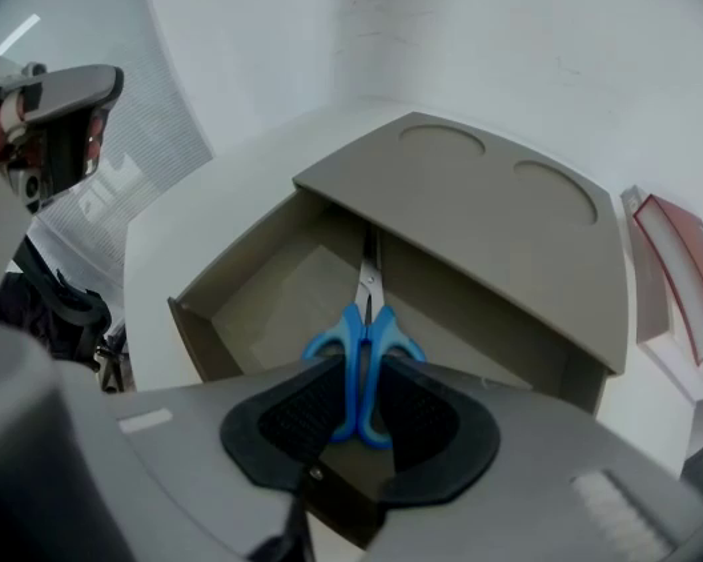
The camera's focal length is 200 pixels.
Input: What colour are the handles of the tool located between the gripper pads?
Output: Blue
Input: distance camera the open grey-brown cardboard box located at (494, 209)
Tell me briefly.
Output: Estimated at 108 millimeters.
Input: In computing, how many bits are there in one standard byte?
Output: Eight bits
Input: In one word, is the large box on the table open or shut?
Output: Open
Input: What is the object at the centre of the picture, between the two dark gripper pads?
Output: A pair of scissors
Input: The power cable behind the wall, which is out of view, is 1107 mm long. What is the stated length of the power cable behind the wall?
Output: The power cable is 1107 mm long.
